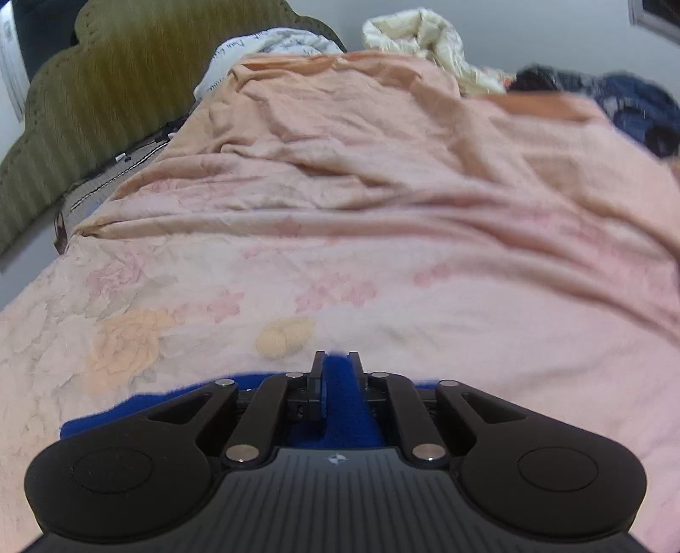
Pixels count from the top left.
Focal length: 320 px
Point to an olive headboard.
<93, 98>
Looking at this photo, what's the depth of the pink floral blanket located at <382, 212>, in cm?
24.4
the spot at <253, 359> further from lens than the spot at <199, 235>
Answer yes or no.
no
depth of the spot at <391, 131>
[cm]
35.9
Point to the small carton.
small carton not found
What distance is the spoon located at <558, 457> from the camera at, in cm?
not in this picture
